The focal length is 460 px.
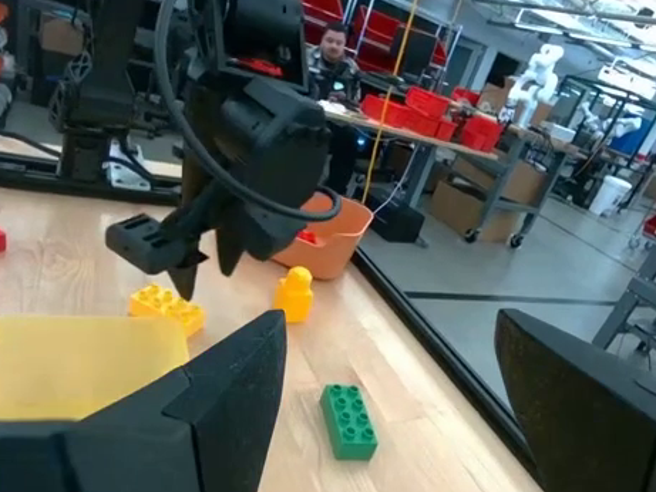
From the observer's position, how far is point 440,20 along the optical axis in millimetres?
4538

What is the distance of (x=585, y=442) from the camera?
70 millimetres

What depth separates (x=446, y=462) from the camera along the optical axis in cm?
38.5

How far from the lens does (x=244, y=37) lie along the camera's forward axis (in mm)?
309

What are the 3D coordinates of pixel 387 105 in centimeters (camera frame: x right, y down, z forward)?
(36.2, -84.2, 274.9)

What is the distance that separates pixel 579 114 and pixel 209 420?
578.3cm

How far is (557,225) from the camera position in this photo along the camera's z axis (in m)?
4.962

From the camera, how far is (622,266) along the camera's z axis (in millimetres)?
4427

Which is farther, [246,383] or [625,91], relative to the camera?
[625,91]

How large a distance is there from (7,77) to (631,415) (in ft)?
12.216

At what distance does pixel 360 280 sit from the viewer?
2.108 feet

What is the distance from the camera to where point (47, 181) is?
58.6cm

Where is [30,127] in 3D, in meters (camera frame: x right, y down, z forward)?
(-1.873, -0.749, 2.941)

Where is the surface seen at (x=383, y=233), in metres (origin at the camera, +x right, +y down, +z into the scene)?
(0.390, -0.084, 3.190)

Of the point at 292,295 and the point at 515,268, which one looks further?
the point at 515,268

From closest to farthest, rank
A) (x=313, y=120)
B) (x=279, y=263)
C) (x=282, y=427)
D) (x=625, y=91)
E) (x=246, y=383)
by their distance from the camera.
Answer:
(x=246, y=383) < (x=313, y=120) < (x=282, y=427) < (x=279, y=263) < (x=625, y=91)

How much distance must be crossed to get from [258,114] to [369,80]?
9.076 feet

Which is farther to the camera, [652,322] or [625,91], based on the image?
[625,91]

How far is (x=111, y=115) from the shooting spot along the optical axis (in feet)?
1.876

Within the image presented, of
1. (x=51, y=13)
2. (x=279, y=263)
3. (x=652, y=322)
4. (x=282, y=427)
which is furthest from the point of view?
(x=51, y=13)

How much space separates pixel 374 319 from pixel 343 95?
239.0cm

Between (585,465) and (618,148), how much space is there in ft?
19.298

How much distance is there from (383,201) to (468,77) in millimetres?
2661
